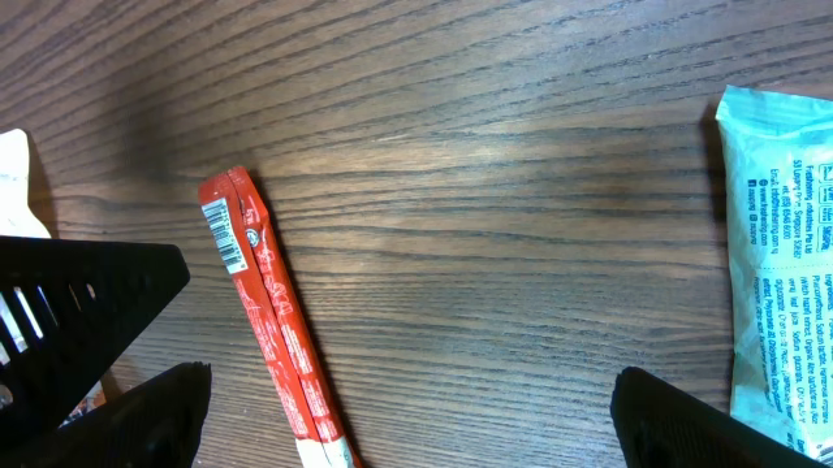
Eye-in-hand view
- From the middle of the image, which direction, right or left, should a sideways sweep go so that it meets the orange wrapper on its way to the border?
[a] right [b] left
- [b]
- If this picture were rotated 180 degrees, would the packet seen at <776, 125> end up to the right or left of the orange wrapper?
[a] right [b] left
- [b]
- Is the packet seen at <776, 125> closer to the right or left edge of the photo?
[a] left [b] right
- [b]
